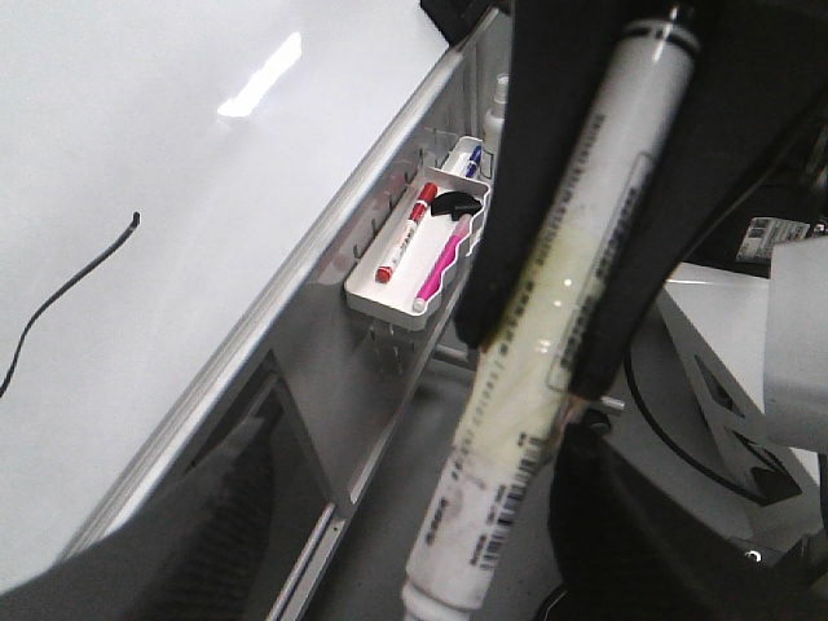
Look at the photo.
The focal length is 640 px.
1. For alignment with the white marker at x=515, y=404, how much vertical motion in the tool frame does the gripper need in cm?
Up 2.0 cm
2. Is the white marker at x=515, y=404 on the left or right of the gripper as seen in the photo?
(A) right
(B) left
A
